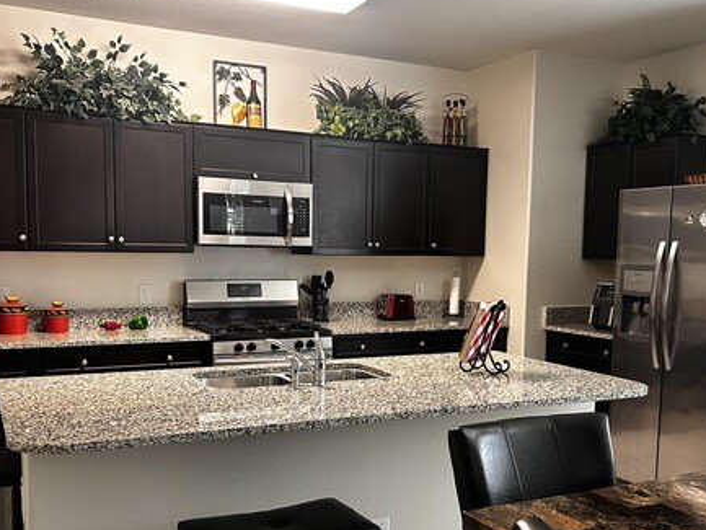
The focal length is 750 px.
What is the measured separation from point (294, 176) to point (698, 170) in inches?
97.9

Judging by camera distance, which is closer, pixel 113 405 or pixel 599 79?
pixel 113 405

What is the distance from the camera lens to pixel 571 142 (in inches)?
200

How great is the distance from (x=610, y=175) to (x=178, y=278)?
9.47 ft

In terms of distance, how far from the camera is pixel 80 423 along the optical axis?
211cm

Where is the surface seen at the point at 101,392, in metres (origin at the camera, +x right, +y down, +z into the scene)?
(-0.85, 0.43, 2.56)

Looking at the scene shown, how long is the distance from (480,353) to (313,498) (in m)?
0.90

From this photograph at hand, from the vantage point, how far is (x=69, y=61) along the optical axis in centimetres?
425

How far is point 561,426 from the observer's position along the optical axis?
1.96 meters

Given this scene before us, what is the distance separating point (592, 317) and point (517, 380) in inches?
85.2

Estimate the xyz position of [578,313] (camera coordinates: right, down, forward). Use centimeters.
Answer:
(155, 34, 514)

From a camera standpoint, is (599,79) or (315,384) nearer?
(315,384)

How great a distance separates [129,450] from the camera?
230 centimetres

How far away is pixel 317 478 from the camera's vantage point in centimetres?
258

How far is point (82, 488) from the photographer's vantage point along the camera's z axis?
2.23 meters

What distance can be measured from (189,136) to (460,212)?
6.41ft

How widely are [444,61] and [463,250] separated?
133 centimetres

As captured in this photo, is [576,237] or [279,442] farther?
[576,237]

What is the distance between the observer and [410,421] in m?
2.76

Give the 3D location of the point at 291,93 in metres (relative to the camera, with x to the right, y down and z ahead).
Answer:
(-0.41, -1.13, 5.12)

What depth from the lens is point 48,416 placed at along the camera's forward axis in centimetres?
218

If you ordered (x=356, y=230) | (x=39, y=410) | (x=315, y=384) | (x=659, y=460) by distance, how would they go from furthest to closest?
1. (x=356, y=230)
2. (x=659, y=460)
3. (x=315, y=384)
4. (x=39, y=410)

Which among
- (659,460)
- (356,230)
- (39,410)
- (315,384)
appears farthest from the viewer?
(356,230)
